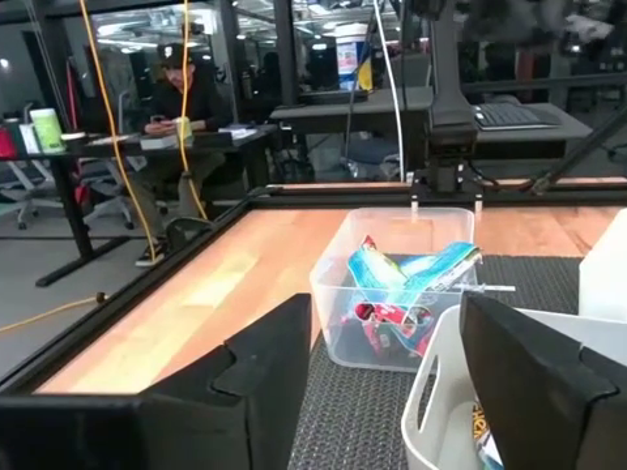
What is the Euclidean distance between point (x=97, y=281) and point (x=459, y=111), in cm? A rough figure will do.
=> roughly 287cm
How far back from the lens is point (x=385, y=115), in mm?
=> roughly 1024mm
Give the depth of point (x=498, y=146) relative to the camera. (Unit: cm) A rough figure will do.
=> roughly 101cm
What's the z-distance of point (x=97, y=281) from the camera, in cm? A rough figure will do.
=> roughly 294cm
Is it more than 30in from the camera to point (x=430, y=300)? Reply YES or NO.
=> NO
